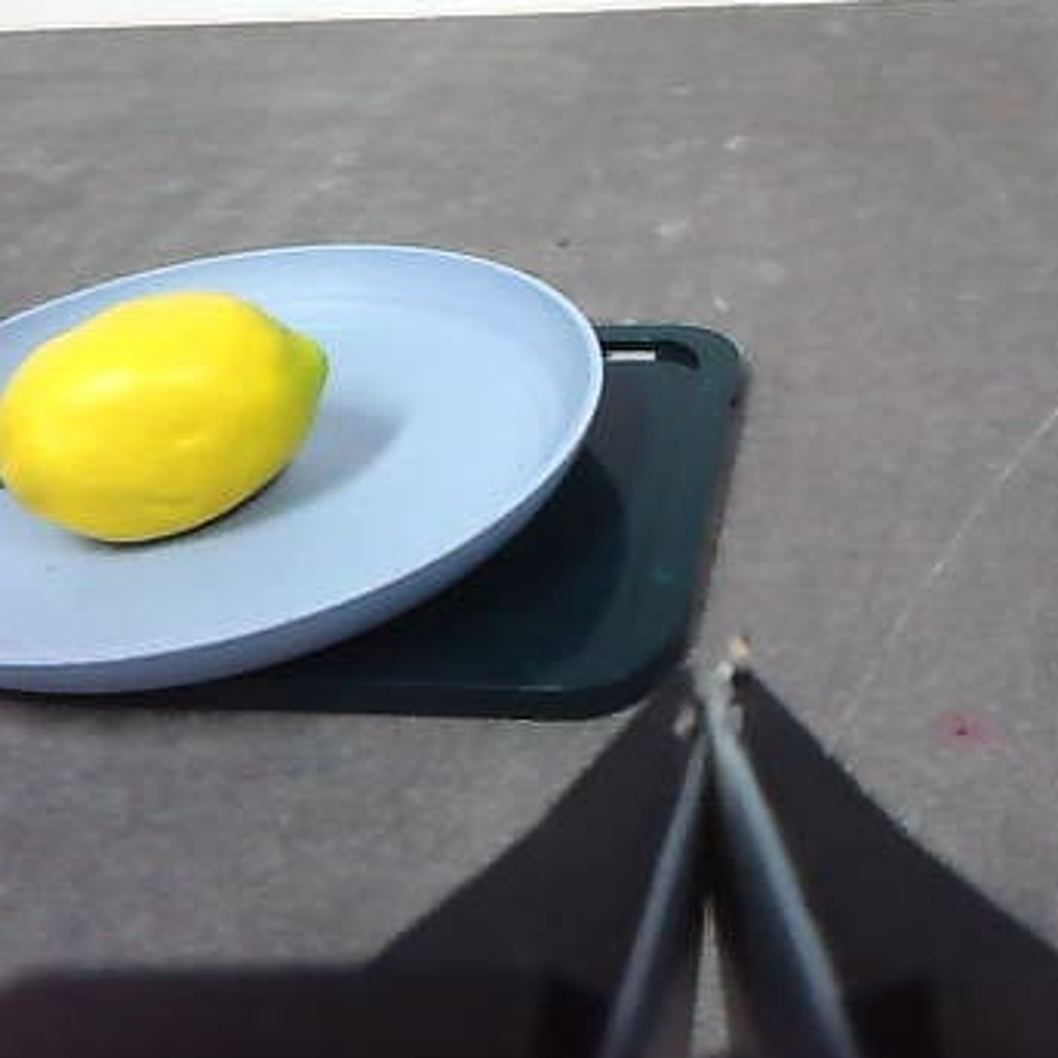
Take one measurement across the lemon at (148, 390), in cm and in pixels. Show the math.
Real span ~ 5.7 cm
Edges: (107, 309), (212, 518)
Span in pixels = sqrt((212 - 107)**2 + (518 - 309)**2) = 234 px
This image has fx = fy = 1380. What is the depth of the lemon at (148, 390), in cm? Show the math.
Distance from the camera = focal length * real span / span in pixels = 1380 * 5.7 / 234 = 33.6 cm
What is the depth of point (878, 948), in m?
0.081
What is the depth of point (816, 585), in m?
0.333
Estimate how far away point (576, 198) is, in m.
0.540
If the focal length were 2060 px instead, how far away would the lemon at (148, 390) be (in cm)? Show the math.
Distance from the camera = focal length * real span / span in pixels = 2060 * 5.7 / 234 = 50.2 cm
